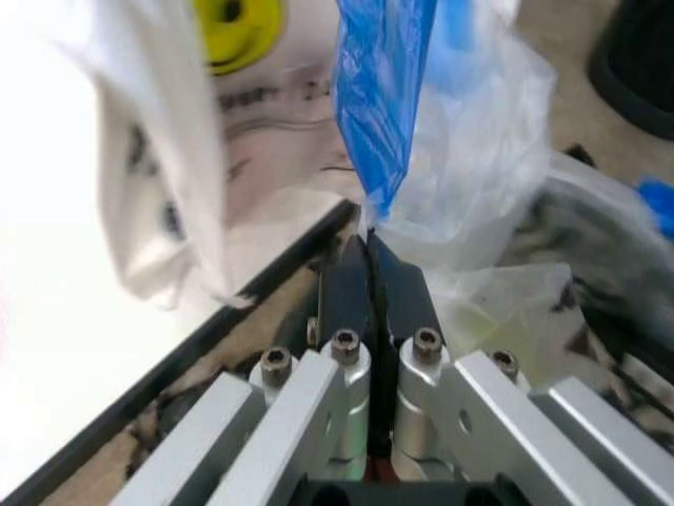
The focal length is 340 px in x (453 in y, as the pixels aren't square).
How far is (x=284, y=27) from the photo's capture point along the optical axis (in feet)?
0.87

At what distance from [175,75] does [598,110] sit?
29.88 inches

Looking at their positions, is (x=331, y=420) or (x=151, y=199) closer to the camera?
(x=331, y=420)

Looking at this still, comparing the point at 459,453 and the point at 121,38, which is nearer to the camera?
the point at 459,453

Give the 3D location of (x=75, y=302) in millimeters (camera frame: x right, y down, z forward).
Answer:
(-260, 35, 339)

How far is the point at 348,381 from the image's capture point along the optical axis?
8.7 cm

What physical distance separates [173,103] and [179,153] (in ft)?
0.09

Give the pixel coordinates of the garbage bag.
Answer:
[383, 116]

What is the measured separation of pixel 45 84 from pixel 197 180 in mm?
131

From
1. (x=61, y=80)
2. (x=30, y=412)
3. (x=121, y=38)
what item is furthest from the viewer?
(x=30, y=412)

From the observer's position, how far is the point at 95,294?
0.35m

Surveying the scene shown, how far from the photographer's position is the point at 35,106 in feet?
0.77

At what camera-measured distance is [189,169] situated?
19.5 cm

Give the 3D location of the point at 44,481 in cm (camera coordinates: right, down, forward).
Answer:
(-38.9, 22.5, 45.5)

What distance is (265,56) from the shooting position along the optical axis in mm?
277

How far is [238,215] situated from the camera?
39.9 cm

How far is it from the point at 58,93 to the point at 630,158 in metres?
0.79

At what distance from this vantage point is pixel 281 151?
0.35 meters
